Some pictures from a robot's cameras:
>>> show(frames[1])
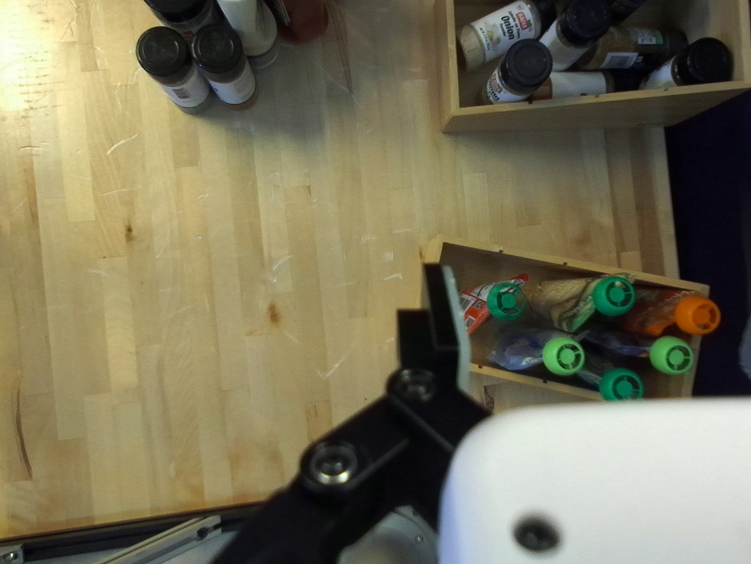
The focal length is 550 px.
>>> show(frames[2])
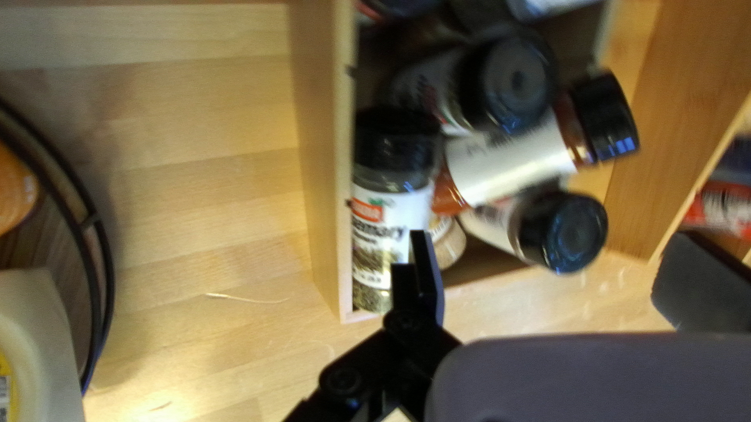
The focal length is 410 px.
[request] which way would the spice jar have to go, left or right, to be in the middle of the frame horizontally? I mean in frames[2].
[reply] Left
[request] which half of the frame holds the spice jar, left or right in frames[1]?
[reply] Left
